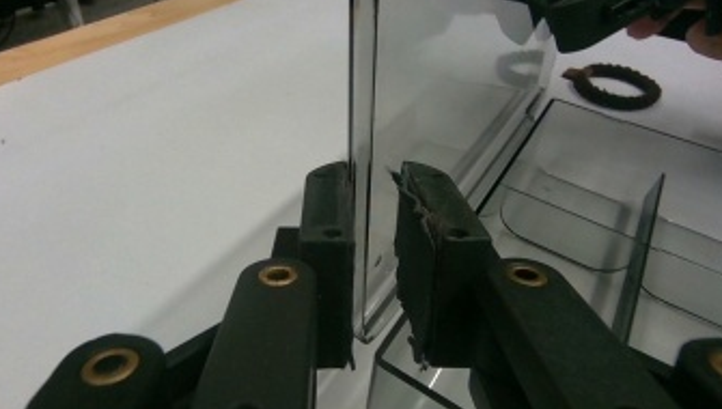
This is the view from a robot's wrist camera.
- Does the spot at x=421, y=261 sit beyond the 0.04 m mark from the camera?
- yes
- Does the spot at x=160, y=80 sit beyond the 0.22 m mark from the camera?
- yes
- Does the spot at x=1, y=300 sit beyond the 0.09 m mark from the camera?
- yes
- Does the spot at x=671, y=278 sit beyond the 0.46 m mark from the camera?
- no
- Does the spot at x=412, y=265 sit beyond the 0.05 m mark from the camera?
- yes
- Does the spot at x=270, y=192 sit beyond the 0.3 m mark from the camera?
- no
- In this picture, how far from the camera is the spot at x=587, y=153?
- The spot at x=587, y=153 sits 0.290 m from the camera.
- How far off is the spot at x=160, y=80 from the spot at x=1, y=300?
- The Euclidean distance from the spot at x=1, y=300 to the spot at x=160, y=80 measures 0.185 m.
